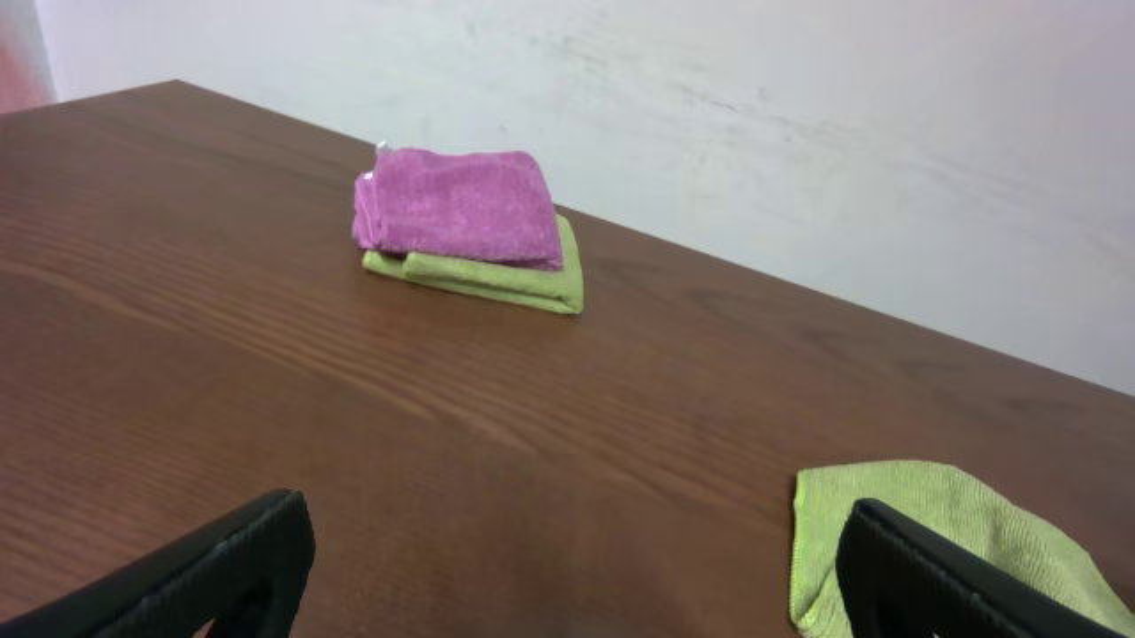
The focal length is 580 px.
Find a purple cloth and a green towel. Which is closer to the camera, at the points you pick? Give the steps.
Purple cloth: pixel (463, 206), depth ~ 44.4 cm
Green towel: pixel (928, 490), depth ~ 36.2 cm
Compare the depths: 36.2 < 44.4
Closer to the camera: green towel
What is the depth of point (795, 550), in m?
0.317
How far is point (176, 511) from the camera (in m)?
0.248
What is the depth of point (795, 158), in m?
0.586
